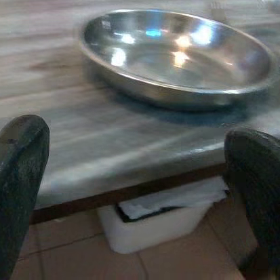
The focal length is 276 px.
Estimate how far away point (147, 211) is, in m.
0.676
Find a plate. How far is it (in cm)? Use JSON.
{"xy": [177, 49], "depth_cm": 26.3}
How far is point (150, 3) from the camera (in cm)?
41.3
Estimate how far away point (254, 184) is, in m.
0.082
